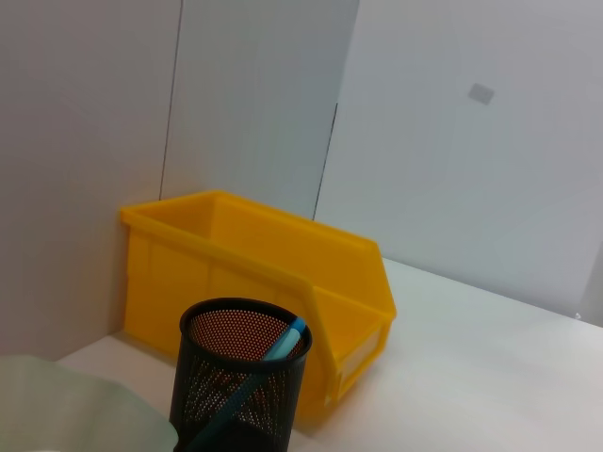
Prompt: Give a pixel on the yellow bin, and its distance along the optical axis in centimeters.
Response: <254, 274>, 43.2 centimeters

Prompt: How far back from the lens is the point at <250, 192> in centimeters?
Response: 69.5 centimeters

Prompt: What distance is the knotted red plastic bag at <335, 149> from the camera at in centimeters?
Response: not visible

